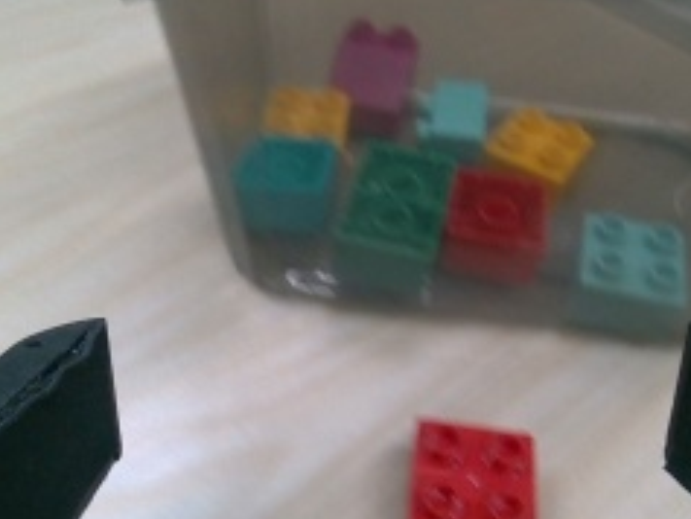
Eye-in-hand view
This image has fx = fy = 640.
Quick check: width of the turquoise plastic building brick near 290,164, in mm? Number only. 27
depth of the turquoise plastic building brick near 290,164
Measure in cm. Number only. 16.5
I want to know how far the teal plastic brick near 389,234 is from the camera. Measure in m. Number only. 0.184
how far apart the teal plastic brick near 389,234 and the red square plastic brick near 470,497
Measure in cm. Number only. 7.6
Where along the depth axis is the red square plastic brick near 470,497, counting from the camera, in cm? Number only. 15.9
